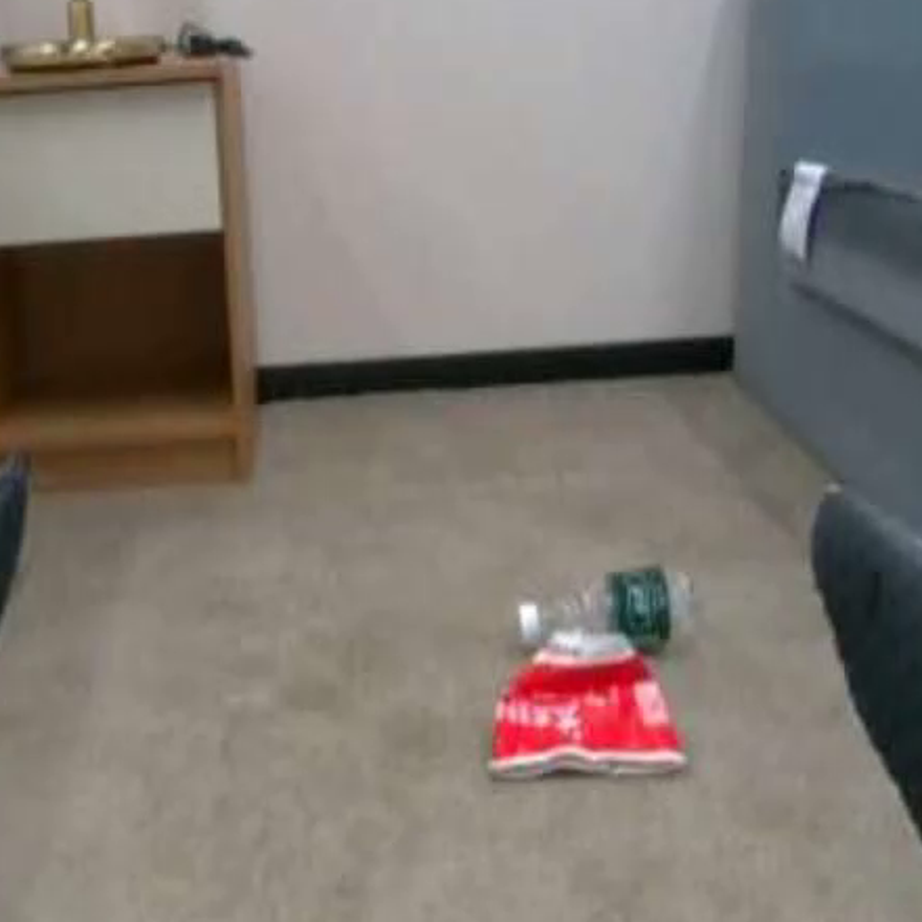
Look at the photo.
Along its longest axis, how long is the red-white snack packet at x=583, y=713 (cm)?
15.4 cm.
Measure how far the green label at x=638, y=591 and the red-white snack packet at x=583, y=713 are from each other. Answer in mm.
160 mm.
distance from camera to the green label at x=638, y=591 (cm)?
103.9 cm.
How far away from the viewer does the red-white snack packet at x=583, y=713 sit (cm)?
92.5 cm.
